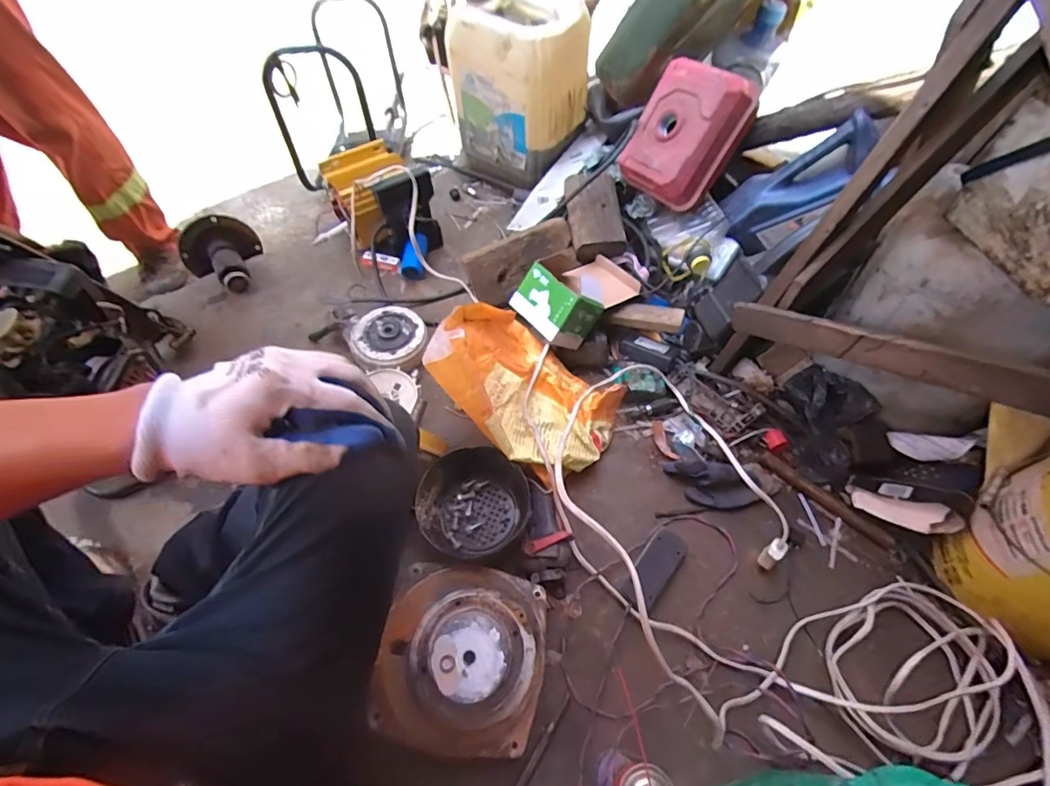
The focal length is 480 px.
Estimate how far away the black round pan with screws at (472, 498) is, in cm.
79.8
